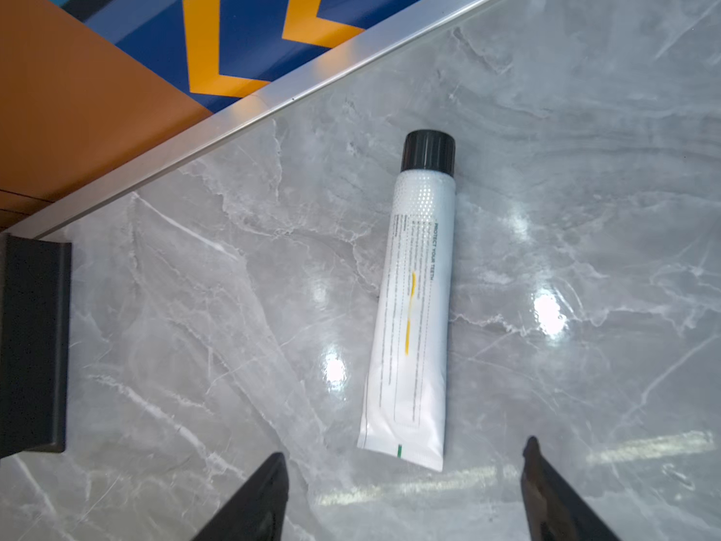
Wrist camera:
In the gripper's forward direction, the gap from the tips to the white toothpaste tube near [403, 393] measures 7cm.
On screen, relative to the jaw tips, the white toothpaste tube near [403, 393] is higher.
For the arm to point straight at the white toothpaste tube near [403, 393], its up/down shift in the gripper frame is 4cm down.
